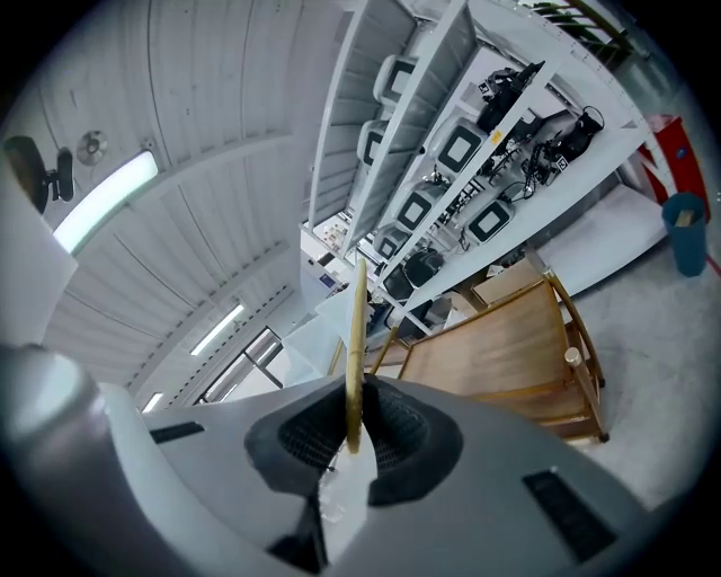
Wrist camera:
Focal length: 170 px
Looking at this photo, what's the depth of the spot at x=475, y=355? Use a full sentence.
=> The spot at x=475, y=355 has a depth from the camera of 41.1 centimetres.
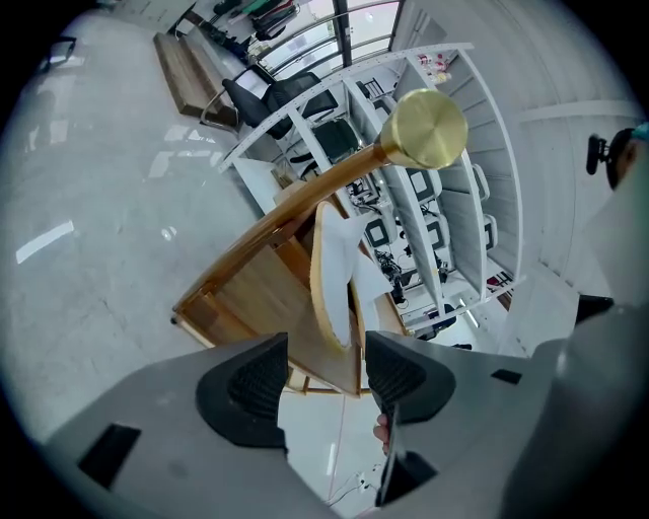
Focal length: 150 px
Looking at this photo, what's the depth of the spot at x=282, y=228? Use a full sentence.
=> The spot at x=282, y=228 has a depth from the camera of 13.4 centimetres.
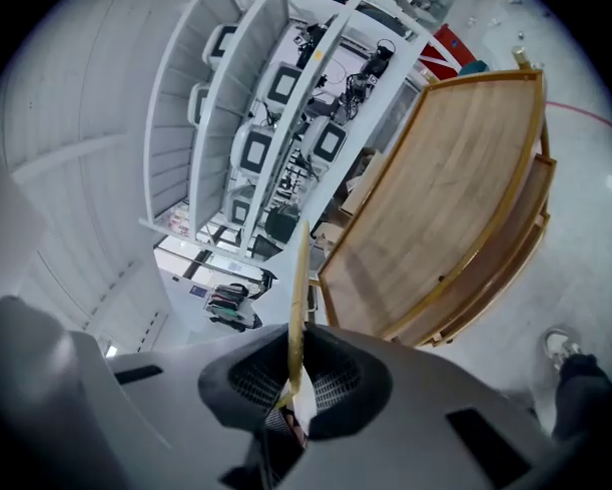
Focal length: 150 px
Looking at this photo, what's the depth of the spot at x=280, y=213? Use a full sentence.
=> The spot at x=280, y=213 has a depth from the camera of 123.1 centimetres.
